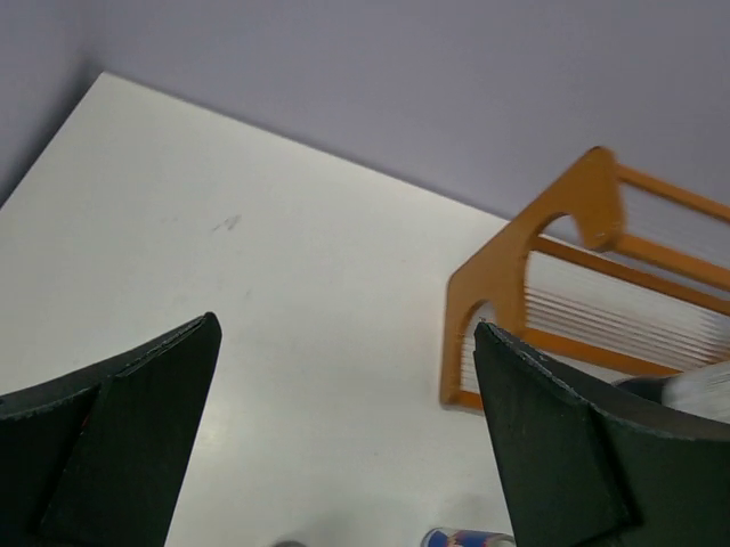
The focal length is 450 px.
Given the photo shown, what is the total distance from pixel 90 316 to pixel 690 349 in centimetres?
89.6

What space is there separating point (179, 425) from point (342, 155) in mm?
631

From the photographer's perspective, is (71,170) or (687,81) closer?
(687,81)

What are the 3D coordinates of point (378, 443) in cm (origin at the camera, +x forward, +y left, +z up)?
(53.1, -1.8, -20.0)

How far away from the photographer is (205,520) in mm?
445

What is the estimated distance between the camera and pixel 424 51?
1.765 feet

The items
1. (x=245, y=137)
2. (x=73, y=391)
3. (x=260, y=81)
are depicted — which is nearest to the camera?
(x=73, y=391)

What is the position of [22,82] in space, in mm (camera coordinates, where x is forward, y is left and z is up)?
(517, 399, 227)

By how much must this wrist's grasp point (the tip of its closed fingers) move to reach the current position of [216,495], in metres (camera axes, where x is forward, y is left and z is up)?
(0.308, 0.146, -0.209)

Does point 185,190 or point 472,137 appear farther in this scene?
point 472,137

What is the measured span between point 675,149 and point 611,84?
149 millimetres

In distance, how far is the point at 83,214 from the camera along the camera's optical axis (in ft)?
1.771

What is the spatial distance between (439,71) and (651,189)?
0.931 feet

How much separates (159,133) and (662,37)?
628 millimetres

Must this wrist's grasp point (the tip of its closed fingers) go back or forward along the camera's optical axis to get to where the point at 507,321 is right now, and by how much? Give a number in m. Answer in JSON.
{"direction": "forward", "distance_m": 0.328}

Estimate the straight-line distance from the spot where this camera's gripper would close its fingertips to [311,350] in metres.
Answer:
0.417

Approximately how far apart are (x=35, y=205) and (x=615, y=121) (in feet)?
2.389

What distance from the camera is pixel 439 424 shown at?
22.23 inches

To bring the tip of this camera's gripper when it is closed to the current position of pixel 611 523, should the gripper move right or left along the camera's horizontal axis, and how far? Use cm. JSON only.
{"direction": "right", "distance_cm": 4.5}

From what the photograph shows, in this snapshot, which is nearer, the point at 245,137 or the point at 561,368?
the point at 561,368

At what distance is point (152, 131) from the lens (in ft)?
2.031

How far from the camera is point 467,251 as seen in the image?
2.300 feet

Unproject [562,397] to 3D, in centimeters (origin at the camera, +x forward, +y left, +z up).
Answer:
(8.5, -3.8, -2.3)

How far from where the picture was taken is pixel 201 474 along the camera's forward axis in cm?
46.1

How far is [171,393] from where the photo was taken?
0.374ft

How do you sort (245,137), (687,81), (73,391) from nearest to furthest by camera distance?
(73,391), (687,81), (245,137)

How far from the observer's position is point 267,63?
0.587 m
